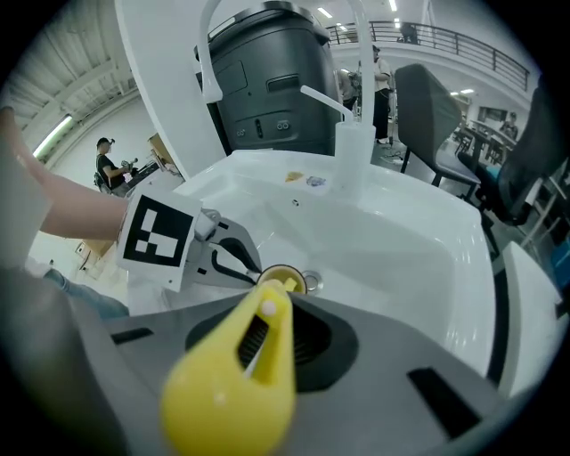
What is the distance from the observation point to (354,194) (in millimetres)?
199

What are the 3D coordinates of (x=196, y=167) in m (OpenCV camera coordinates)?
(-0.421, -0.308, 0.600)

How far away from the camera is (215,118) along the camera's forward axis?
577mm

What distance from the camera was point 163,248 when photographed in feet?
0.30

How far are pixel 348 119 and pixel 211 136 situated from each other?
70.5cm

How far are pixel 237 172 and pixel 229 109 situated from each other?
1.398 feet

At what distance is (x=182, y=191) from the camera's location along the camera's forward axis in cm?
36.5

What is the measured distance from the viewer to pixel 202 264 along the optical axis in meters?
0.15

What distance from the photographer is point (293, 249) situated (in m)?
0.35

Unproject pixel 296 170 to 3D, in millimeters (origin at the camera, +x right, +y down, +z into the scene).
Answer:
(43, -135, 302)

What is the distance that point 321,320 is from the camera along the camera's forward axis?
2.50 inches

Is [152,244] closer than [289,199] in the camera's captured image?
Yes

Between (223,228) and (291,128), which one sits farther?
(291,128)

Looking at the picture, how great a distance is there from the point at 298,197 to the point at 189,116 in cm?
67.2

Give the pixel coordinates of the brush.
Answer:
(237,383)

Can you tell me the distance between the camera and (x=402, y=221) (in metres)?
0.16

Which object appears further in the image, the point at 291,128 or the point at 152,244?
the point at 291,128

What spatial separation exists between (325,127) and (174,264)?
63.0cm
